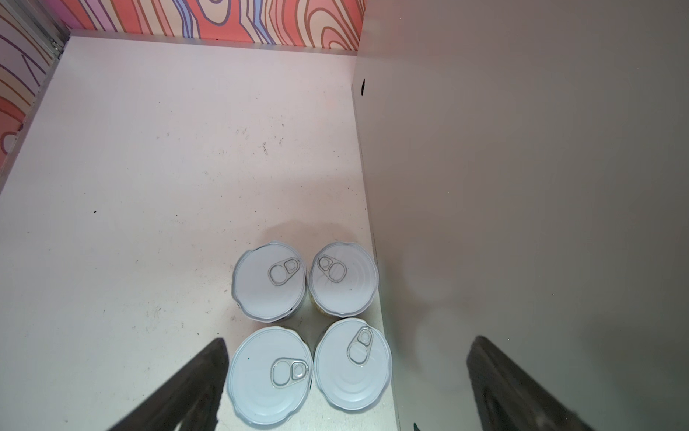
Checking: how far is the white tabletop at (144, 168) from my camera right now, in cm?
34.1
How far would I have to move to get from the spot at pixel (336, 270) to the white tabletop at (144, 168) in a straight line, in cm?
29.8
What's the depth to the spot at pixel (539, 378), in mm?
106
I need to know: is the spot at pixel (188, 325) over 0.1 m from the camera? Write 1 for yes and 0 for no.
1
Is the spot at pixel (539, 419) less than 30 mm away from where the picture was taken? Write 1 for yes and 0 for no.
0
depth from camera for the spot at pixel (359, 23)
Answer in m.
0.472
